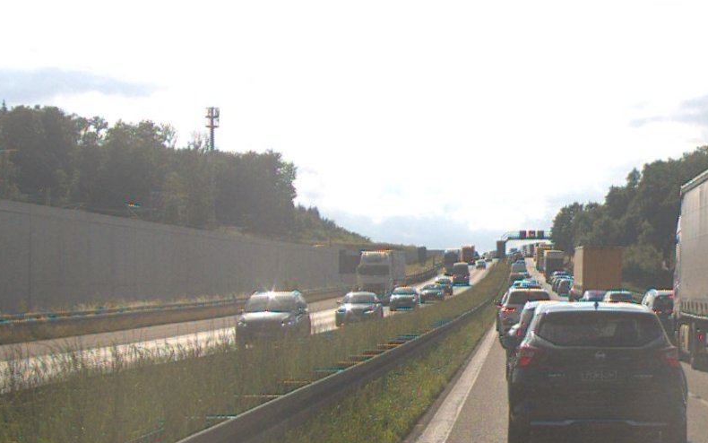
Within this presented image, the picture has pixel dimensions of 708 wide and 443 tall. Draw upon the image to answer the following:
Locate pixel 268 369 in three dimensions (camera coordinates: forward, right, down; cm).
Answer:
(1328, -77, 127)

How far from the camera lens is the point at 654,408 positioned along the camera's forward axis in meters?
13.2

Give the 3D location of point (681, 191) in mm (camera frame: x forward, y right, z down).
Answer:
(33013, 7573, -680)

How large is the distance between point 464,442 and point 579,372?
8.84 ft

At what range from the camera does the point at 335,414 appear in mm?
13020

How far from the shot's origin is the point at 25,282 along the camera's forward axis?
75.2 meters

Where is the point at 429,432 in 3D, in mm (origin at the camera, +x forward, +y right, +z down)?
(16328, 849, 2274)

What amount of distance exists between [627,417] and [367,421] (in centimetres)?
289

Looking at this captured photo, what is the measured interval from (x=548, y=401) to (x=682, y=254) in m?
21.6

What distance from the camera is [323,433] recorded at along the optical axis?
36.4ft

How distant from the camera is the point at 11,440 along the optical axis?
6.99m

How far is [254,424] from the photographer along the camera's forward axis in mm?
9855

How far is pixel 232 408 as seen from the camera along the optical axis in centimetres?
1112

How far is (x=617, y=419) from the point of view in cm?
1316

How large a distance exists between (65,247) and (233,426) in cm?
7411

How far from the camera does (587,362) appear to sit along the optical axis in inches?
523
